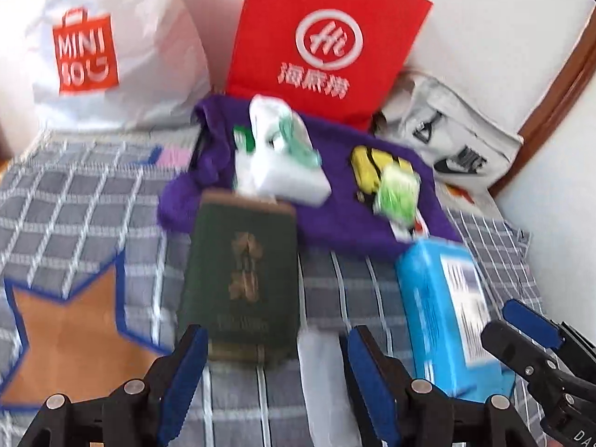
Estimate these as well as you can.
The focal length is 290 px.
Is the dark green book @ [242, 279] too wide for a parallel gripper with a 6 cm stroke? Return JSON.
Answer: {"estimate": true}
To place the red paper bag @ [321, 42] at the yellow pouch @ [370, 163], would a person move it down or up in the picture? Return JSON.
Answer: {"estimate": "down"}
To head to the white sponge block @ [288, 176], should the red paper bag @ [321, 42] move down or up in the image? Return JSON.
Answer: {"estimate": "down"}
Does the dark green book @ [242, 279] need to move down or up in the image so that it reaches the red paper bag @ [321, 42]? Return JSON.
Answer: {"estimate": "up"}
Horizontal position check: is the white Miniso bag @ [97, 51] right or left of the red paper bag @ [321, 42] in the image? Return JSON.
Answer: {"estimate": "left"}
one word, left or right: which side of the dark green book @ [242, 279] is the green tissue pack @ [398, 193] on in the picture? Return JSON.
Answer: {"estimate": "right"}
With respect to the dark green book @ [242, 279], where is the red paper bag @ [321, 42] in depth from the camera: farther or closer? Return JSON.
Answer: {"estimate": "farther"}
Direction in the image for moving the green tissue pack @ [398, 193] to the dark green book @ [242, 279]? Answer up or down. Return JSON.
Answer: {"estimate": "down"}
